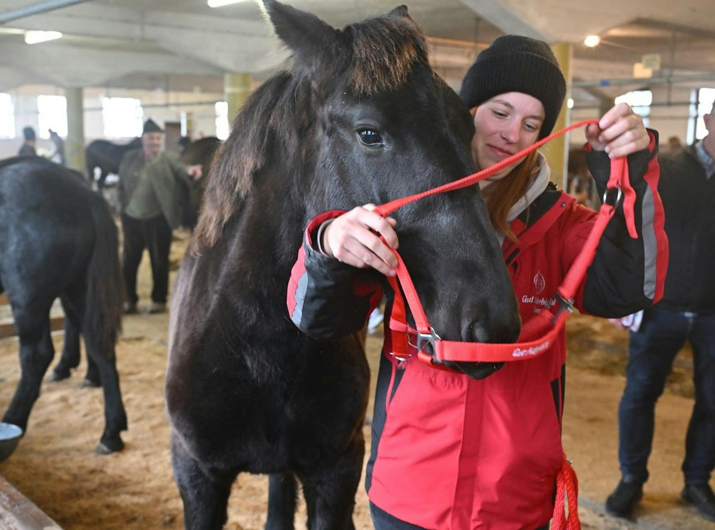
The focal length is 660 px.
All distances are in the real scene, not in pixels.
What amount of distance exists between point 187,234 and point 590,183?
8.15 metres

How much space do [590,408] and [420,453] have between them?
133 inches

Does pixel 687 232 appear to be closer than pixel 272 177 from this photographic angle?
No

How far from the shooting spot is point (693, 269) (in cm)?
284

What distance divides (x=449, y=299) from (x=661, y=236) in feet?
1.62

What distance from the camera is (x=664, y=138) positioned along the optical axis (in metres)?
15.8

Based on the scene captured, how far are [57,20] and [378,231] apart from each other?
23.1 feet

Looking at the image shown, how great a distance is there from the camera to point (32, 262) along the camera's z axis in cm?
345

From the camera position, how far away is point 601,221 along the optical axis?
118 centimetres

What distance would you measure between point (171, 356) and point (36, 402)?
2.88 metres

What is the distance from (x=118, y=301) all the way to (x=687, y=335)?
2951 millimetres

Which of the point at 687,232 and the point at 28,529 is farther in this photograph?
the point at 687,232

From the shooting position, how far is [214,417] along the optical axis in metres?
1.55

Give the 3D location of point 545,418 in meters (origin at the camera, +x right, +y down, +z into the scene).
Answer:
(0.37, 0.30, 1.28)

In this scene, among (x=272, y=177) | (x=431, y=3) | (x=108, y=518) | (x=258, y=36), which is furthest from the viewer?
(x=258, y=36)

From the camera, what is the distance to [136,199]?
6.71 meters

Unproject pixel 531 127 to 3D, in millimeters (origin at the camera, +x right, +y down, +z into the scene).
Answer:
(365, -289, 1383)

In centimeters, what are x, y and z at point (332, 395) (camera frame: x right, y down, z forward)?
(-6, 32, 160)

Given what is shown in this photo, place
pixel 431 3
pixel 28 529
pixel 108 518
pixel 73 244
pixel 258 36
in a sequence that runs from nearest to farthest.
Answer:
pixel 28 529, pixel 108 518, pixel 73 244, pixel 431 3, pixel 258 36

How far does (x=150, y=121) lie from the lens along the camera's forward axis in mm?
6906

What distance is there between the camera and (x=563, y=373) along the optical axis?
1.42m

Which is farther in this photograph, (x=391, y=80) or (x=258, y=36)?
(x=258, y=36)

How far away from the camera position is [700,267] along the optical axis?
2844mm
